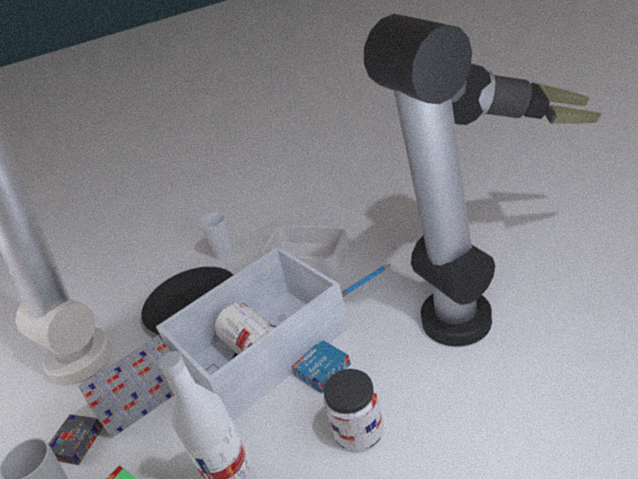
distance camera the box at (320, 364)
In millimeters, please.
1051
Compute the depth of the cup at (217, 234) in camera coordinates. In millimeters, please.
1373
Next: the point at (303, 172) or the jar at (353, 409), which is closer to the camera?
jar at (353, 409)
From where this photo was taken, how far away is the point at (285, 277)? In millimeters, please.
1258
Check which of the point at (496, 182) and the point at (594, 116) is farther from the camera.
point at (496, 182)
